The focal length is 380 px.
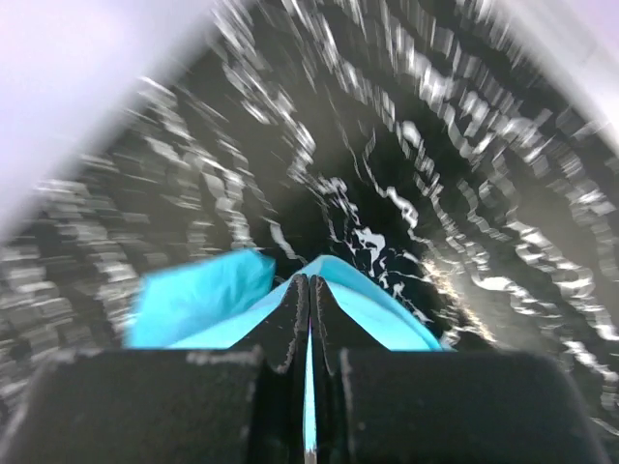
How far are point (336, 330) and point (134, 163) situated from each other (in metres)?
0.548

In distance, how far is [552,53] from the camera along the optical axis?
400 millimetres

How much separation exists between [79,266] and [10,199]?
134 mm

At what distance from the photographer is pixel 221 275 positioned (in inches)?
18.32

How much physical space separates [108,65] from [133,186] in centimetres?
16.5

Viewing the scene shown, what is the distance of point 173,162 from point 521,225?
451 mm

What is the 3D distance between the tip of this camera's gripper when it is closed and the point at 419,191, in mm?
322

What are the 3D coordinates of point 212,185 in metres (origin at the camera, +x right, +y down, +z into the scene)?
(-0.138, -0.070, 0.515)

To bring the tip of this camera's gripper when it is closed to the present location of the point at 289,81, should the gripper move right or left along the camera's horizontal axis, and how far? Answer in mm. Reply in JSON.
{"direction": "left", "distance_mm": 29}

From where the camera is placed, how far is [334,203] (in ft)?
1.531

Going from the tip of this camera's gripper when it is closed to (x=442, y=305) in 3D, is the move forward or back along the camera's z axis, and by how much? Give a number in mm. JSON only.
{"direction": "forward", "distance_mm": 281}

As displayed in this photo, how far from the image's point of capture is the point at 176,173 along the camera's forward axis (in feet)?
1.745

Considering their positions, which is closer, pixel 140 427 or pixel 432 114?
pixel 140 427

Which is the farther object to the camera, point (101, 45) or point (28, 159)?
point (28, 159)

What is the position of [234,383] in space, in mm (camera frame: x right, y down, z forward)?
(-7, 13, 32)

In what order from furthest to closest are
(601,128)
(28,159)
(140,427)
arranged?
(28,159) → (601,128) → (140,427)

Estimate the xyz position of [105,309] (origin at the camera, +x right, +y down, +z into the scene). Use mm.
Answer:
(-312, 111, 565)

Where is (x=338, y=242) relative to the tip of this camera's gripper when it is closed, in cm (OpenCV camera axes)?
(3.2, -1.2, 31.6)

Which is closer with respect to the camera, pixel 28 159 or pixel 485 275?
pixel 485 275

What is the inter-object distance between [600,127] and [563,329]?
21.4 cm

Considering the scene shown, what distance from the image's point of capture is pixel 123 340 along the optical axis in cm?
55.5

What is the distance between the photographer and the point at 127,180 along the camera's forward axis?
1.823ft

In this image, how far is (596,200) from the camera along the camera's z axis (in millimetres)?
388

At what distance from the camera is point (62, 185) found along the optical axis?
1.930 ft

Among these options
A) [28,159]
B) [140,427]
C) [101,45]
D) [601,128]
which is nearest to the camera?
[140,427]

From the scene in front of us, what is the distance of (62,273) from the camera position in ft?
1.936

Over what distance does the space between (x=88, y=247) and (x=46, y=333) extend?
0.161 meters
